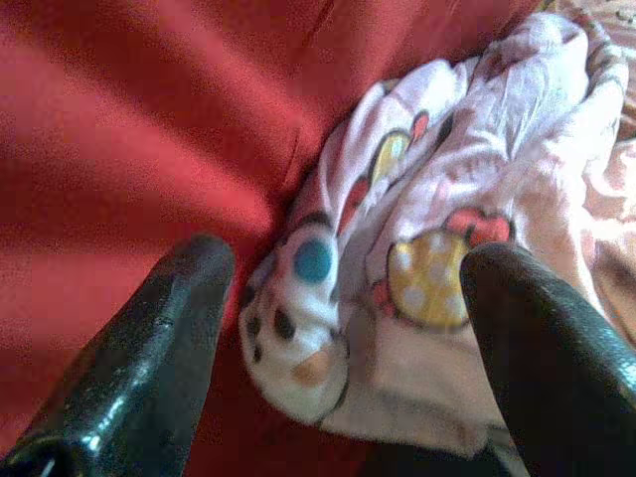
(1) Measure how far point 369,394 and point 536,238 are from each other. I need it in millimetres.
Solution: approx. 142 mm
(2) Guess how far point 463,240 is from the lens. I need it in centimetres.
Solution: approx. 24.1 cm
